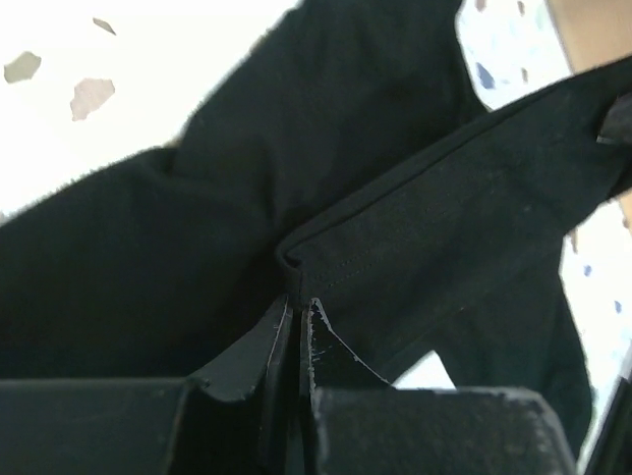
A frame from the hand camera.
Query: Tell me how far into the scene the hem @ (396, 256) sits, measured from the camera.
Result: The hem @ (396, 256) sits about 6.9 inches away.
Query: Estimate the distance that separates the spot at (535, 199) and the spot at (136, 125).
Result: Looks like 6.9 inches.
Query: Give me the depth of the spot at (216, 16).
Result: It's roughly 6.6 inches from the lens.
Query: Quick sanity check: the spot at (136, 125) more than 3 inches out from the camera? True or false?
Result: True.
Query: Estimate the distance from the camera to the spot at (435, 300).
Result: That's 7.6 inches.
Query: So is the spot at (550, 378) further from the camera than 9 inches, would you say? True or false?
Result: True.
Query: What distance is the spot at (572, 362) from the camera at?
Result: 12.3 inches.
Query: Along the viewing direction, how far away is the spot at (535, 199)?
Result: 7.2 inches.
